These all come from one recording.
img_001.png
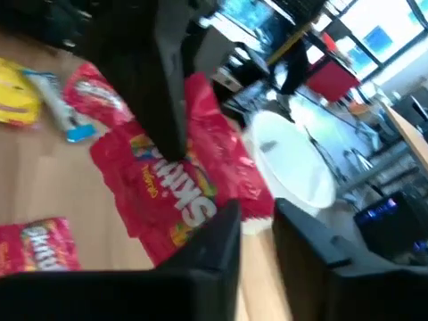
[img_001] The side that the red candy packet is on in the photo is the left.
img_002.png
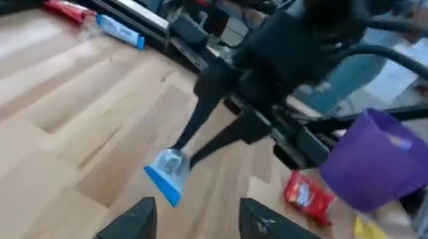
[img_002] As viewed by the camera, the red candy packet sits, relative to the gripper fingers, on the right.
